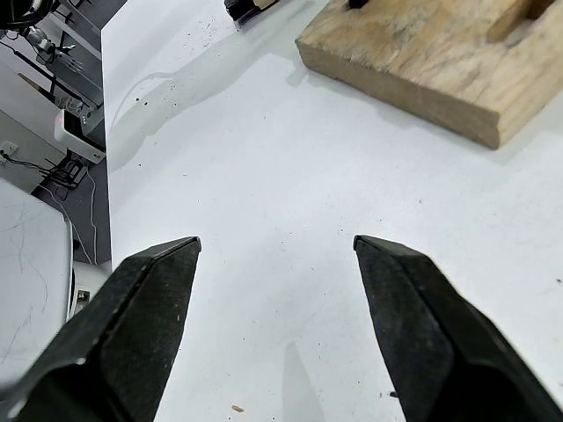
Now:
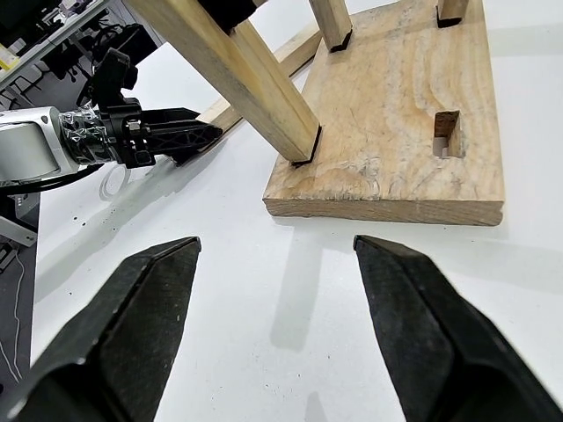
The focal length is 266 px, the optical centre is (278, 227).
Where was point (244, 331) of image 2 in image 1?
[317, 184]
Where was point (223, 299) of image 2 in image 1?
[292, 156]
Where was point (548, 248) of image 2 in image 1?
out of view
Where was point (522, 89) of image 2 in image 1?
out of view
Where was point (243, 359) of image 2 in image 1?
[315, 208]
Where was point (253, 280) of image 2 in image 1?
[328, 134]
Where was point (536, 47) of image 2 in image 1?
out of view
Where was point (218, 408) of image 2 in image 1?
[289, 250]
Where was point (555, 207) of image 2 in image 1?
out of view
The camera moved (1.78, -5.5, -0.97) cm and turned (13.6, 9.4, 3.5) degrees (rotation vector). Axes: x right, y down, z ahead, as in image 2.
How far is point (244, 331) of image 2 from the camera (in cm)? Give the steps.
Same point in image 1: (317, 184)
Lens distortion: small
With the camera's turn undone = (317, 184) rotated by (-13.6, -9.4, -3.5) degrees = (272, 247)
Shift in y = 247 − 331 = -84 px
Pixels from centre = 247 − 227 = 20 px
Depth = (focal length × move down − pixels from centre × move ahead) ÷ shift = (266 × (-5.5) − 20 × (-0.97)) ÷ (-84) = (-1463 − (-19.4)) ÷ (-84) = -1443.6 ÷ (-84) = 17.2 cm
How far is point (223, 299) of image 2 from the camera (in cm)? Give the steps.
Same point in image 1: (292, 156)
Lens distortion: small
With the camera's turn undone = (292, 156) rotated by (-13.6, -9.4, -3.5) degrees = (246, 221)
Shift in y = 221 − 299 = -78 px
Pixels from centre = 221 − 227 = -6 px
Depth = (focal length × move down − pixels from centre × move ahead) ÷ shift = (266 × (-5.5) − (-6) × (-0.97)) ÷ (-78) = (-1463 − 5.82) ÷ (-78) = -1468.82 ÷ (-78) = 18.8 cm
